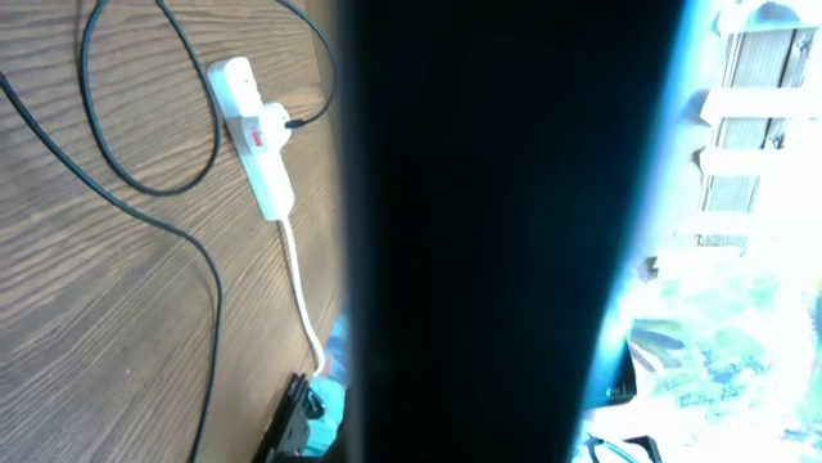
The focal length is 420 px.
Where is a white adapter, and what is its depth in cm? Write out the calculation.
Pixel: (254, 120)
Edge pixels: (233, 58), (291, 208)
Size in the image = √((291 - 233)² + (208 - 58)²) = 161 px
Real size ≈ 20.1 cm
Distance = focal length × real size / size in the image = 420 × 20.1 / 161 = 52.4 cm
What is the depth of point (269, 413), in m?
0.549
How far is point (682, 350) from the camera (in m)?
1.024
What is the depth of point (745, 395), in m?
1.048
